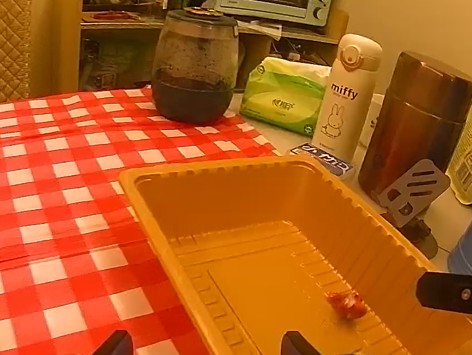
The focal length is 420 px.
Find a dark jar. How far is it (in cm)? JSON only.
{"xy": [194, 71], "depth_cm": 56.6}
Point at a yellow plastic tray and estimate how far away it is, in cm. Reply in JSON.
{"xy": [163, 178], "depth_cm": 37.1}
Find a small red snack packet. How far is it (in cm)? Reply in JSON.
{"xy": [346, 303], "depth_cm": 34.2}
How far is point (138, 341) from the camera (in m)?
0.30
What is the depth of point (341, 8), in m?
1.27
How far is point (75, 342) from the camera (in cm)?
29.2
